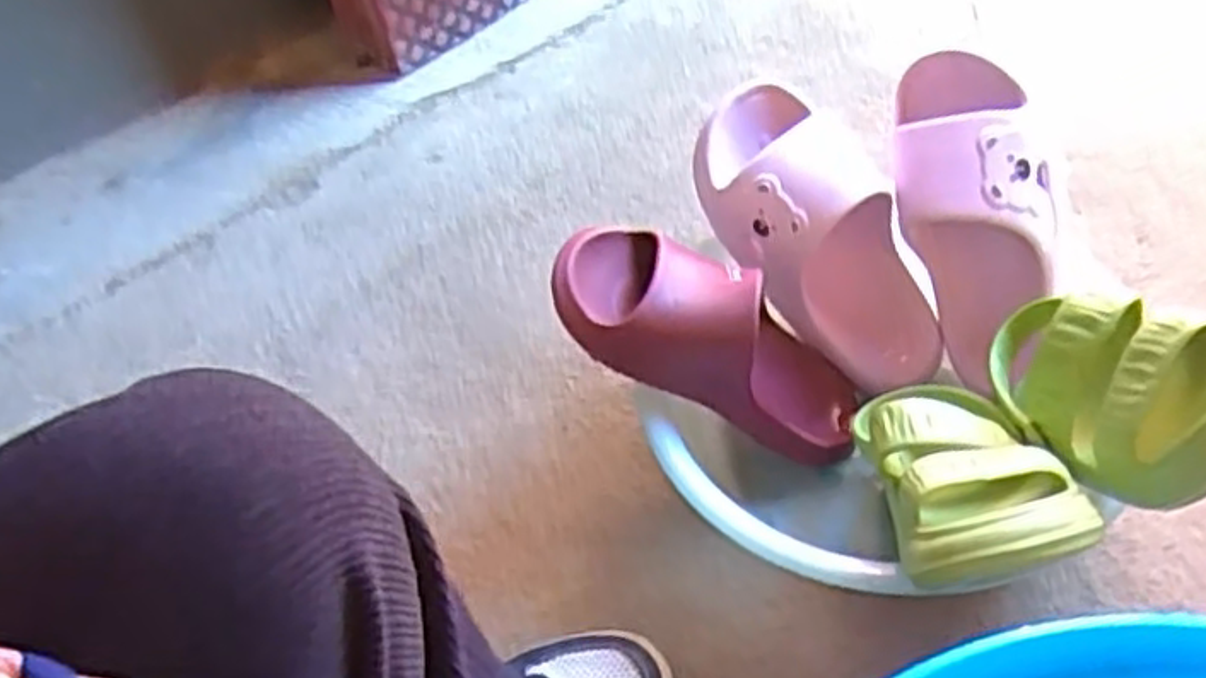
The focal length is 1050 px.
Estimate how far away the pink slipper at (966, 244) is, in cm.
72.0
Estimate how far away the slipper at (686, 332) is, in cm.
67.5
